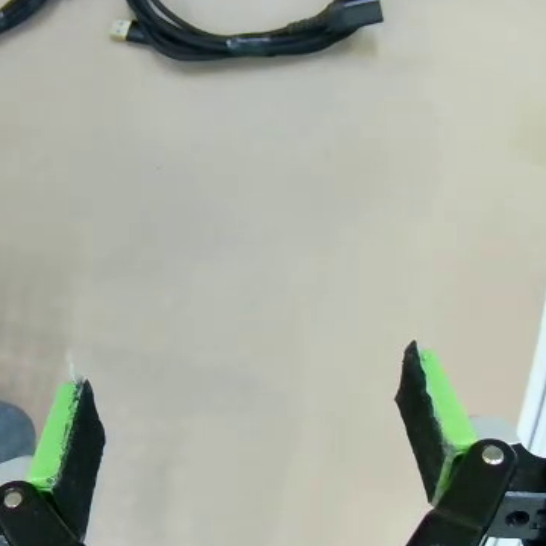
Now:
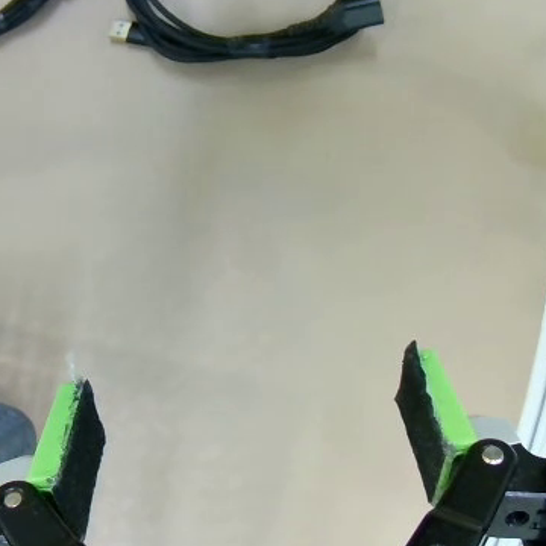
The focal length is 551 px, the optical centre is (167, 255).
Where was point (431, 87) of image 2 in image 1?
[430, 85]
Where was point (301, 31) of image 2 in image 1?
[300, 29]
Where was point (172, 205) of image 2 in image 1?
[171, 203]
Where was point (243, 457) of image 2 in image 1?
[242, 455]
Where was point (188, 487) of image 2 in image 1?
[187, 485]
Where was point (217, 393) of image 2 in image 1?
[216, 391]
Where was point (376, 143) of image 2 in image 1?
[376, 141]
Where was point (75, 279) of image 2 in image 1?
[74, 277]
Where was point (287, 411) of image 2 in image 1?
[286, 409]
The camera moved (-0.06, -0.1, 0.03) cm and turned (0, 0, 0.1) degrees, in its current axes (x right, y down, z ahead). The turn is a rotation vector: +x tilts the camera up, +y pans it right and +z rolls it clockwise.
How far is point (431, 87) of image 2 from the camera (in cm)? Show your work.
Same point in image 1: (430, 85)
Lens distortion: too large to triangulate
Depth by eye ≈ 29.7 cm
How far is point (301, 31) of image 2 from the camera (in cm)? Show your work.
Same point in image 1: (300, 29)
Lens distortion: too large to triangulate
Depth by eye ≈ 28.9 cm
